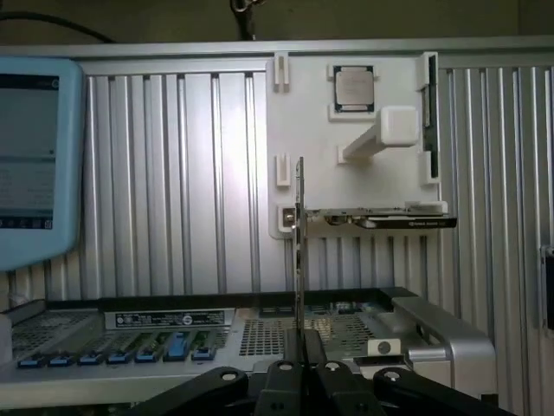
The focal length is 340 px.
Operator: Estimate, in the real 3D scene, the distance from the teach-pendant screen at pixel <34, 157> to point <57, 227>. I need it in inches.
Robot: 3.1 inches.
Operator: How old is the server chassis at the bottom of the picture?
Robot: I can't tell its age from a photo.
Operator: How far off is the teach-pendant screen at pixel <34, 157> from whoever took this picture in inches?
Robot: 14.1 inches.
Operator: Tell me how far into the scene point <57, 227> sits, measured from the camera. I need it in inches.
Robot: 13.9 inches.
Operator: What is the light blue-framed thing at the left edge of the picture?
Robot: It's a display screen in a light blue casing, only partly in view.
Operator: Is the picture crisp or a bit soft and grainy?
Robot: A bit soft and grainy.
